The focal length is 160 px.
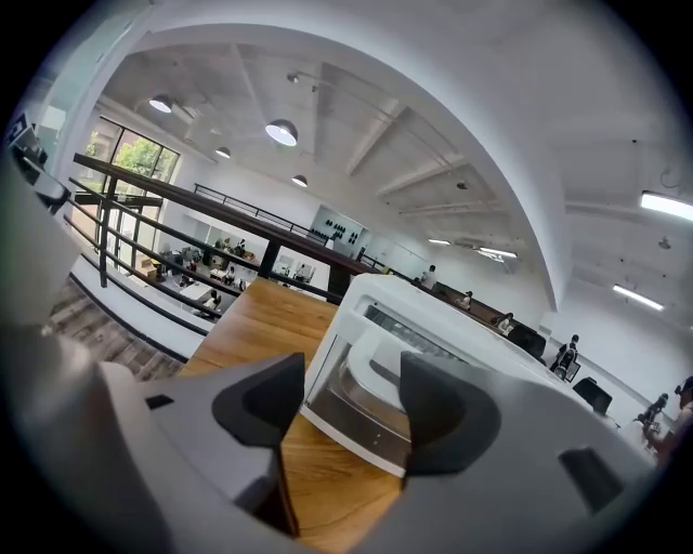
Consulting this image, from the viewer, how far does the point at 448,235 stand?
17.329 feet

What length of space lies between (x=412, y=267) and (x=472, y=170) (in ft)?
12.469

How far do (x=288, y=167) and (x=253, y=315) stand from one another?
6.139 metres

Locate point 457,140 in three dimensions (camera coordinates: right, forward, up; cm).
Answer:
(77.8, 86.5, 98.4)

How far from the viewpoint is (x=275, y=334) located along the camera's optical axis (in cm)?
39.4

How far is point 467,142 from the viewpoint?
0.831 metres

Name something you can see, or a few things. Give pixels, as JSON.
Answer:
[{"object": "white handle", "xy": [376, 367]}]

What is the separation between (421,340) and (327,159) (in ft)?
20.996

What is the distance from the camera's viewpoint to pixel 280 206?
17.650ft

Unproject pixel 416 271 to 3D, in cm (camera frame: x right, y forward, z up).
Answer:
(239.4, 575.1, 12.1)

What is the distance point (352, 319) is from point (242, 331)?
328mm

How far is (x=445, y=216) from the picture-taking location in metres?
4.708

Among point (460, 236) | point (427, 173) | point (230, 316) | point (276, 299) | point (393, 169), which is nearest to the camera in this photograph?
point (230, 316)

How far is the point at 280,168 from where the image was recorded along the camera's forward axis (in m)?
4.827

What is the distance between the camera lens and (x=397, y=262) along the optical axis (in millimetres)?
5831

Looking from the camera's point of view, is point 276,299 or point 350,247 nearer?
point 276,299

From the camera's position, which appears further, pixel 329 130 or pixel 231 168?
pixel 231 168

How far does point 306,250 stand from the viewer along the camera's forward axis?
2.592ft
